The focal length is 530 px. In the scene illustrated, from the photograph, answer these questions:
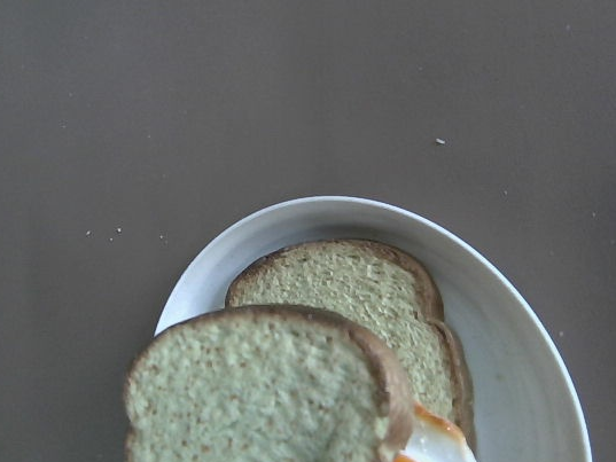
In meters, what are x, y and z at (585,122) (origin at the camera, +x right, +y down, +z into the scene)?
(0.108, -0.043, 0.207)

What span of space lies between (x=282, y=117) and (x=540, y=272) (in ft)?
0.472

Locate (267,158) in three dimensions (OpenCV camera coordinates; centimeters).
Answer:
(-2.1, -3.8, 27.8)

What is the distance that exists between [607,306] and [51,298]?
326 millimetres

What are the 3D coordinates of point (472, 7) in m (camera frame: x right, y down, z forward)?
(0.072, -0.098, 0.230)

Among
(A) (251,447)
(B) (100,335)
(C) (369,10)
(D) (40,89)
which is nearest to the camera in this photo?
(A) (251,447)

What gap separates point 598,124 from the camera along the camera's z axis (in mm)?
205

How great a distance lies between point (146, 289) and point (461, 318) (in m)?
0.185

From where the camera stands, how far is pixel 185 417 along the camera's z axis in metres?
0.160

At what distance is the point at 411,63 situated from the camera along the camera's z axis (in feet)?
0.796

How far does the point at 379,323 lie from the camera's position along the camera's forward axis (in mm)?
222

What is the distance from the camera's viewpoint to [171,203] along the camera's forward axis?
30.9cm

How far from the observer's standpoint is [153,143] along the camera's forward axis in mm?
319

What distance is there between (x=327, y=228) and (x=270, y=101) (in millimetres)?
84

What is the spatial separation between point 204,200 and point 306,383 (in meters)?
0.167

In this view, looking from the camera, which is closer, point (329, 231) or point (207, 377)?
point (207, 377)

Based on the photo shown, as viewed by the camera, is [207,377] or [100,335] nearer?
[207,377]

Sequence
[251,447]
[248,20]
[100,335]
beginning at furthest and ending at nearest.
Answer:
1. [100,335]
2. [248,20]
3. [251,447]

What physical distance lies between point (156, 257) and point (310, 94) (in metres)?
0.132

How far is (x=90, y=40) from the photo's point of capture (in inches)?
13.85

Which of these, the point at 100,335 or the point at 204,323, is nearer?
the point at 204,323

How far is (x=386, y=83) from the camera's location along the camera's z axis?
24.8cm

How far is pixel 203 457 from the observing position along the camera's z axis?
6.17 inches
